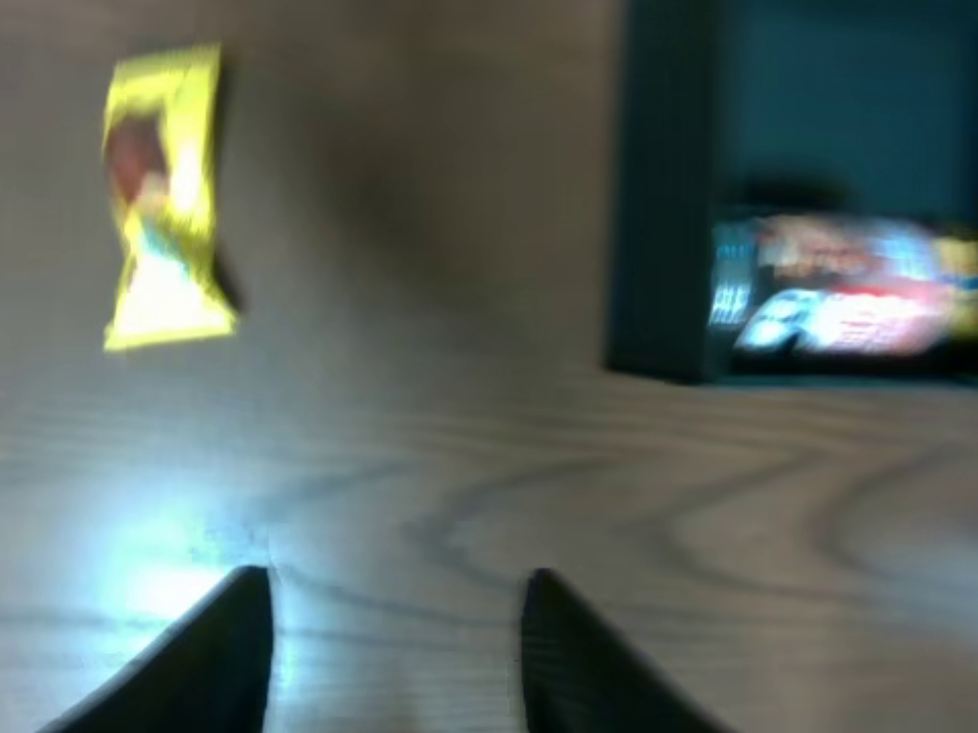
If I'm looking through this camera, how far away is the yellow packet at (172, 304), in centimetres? 25.9
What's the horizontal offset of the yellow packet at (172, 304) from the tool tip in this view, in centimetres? left by 8.6
